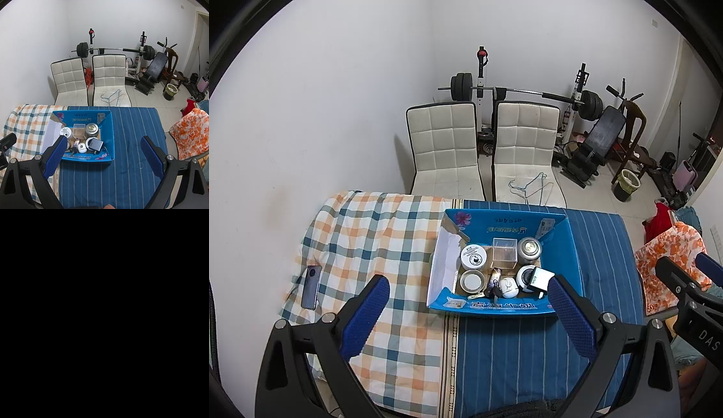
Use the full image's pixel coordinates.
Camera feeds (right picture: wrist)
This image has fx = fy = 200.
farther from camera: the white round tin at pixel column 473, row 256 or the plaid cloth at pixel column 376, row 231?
plaid cloth
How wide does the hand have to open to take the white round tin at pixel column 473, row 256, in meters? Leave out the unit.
0.07
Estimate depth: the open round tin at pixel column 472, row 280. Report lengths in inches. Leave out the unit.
19
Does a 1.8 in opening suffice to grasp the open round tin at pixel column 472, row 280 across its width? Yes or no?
No.
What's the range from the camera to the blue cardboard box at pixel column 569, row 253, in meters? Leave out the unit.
0.44
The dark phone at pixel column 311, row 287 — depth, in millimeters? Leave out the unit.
467
